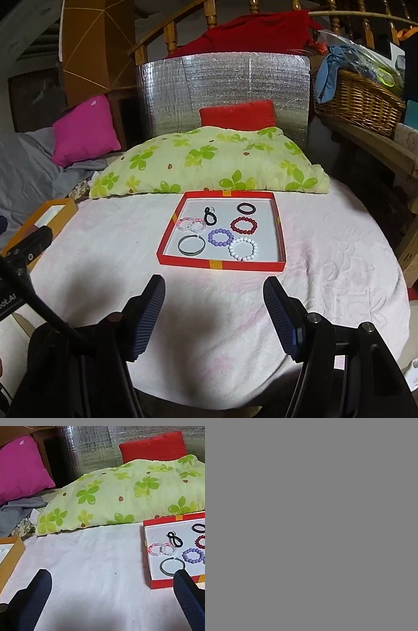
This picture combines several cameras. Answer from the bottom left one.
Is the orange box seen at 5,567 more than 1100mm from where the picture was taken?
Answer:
no
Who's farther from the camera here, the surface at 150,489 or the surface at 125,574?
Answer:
the surface at 150,489
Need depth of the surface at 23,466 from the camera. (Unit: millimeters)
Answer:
835mm
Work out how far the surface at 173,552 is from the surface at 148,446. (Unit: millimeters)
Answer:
781mm
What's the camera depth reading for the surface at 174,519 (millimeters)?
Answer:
567mm
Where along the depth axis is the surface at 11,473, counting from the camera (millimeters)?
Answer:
819mm
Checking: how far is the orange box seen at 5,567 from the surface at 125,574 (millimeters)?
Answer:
392mm
